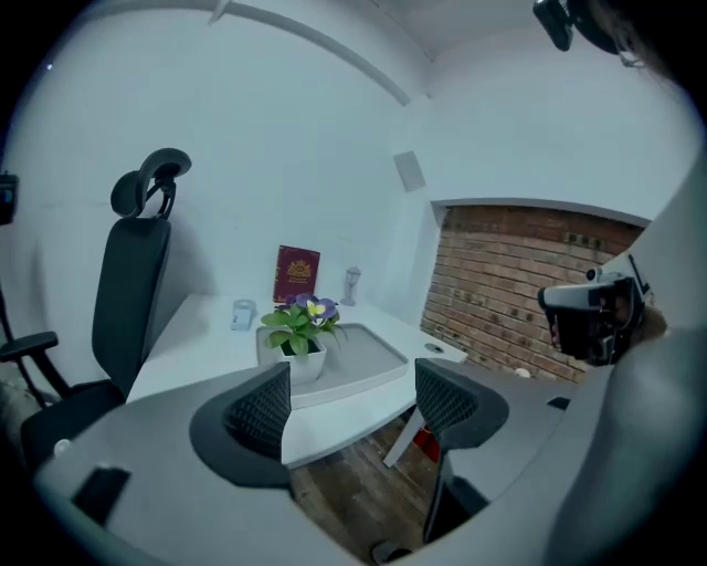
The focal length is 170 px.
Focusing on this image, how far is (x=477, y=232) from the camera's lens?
2.533ft

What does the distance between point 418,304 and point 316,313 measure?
0.880 meters

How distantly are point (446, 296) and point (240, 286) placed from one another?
102.6 centimetres

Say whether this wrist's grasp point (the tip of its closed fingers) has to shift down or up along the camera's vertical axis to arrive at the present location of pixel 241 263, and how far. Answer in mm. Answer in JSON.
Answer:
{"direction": "up", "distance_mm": 123}

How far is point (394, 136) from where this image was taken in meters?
0.787

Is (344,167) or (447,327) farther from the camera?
(447,327)

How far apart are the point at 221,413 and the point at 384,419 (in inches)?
10.28

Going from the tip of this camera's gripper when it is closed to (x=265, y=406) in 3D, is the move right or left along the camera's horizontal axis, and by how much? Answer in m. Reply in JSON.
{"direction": "left", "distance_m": 0.047}

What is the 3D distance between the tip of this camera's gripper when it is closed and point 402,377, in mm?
276

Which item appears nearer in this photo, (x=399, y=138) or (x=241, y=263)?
(x=241, y=263)

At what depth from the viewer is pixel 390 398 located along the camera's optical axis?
25.7cm

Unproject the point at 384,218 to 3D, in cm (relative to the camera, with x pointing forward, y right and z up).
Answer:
(87.9, 16.6, 35.7)

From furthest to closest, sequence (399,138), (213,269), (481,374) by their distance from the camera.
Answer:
(399,138) → (213,269) → (481,374)

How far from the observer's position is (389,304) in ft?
3.180

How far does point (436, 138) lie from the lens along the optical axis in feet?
2.584

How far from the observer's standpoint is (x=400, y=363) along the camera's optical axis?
35.3cm

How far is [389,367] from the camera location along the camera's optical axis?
328 mm

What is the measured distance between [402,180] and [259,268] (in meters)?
0.914

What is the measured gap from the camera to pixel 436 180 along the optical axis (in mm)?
817

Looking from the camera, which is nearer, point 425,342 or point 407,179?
point 425,342

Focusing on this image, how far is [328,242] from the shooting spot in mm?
725

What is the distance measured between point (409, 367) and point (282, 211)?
662 millimetres

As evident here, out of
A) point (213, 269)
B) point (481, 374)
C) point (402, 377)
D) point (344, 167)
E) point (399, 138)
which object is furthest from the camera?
point (399, 138)

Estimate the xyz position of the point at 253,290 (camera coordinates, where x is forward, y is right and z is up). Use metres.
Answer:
(0.584, -0.389, -0.029)

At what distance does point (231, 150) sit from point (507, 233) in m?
1.237

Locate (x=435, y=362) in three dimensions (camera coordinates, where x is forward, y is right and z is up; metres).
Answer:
(0.075, 0.041, -0.040)

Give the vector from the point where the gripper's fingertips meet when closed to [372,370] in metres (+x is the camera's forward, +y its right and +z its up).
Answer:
(0.199, 0.028, -0.123)
